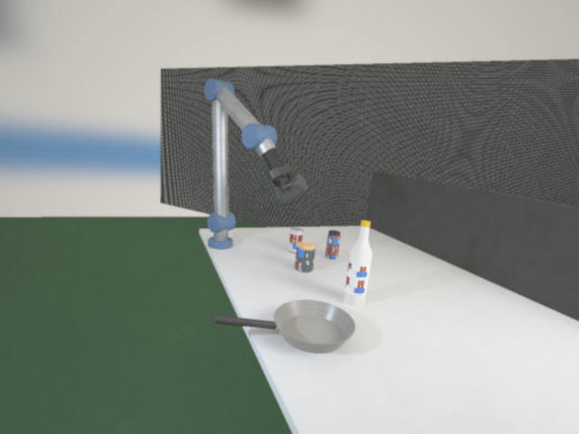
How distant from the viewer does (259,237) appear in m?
1.842

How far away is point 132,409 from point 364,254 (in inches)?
57.74

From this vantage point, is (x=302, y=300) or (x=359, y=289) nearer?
(x=302, y=300)

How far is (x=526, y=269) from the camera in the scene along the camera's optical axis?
1.349 m

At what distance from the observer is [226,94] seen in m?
1.423

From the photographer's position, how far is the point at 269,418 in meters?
1.670

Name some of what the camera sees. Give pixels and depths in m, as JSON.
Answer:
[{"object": "can", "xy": [295, 239], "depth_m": 1.601}, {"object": "bottle", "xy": [358, 268], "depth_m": 1.112}, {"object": "mug", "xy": [291, 188], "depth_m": 1.257}, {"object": "pan", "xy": [305, 325], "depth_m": 0.983}]

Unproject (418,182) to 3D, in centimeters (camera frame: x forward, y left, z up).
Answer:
(189.6, -76.0, 20.5)

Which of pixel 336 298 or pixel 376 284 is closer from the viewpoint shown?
pixel 336 298

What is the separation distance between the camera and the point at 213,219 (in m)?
1.563

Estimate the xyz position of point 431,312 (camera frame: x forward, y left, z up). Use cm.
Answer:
(114.9, -50.9, -34.1)

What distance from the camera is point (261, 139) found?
122.6 centimetres

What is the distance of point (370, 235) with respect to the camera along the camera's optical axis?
83.19 inches

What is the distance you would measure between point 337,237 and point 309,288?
39.9cm

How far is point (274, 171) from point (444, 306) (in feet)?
2.676

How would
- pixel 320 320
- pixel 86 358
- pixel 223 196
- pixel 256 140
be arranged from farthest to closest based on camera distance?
1. pixel 86 358
2. pixel 223 196
3. pixel 256 140
4. pixel 320 320

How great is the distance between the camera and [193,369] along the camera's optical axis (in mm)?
1965

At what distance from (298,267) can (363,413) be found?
2.456 feet
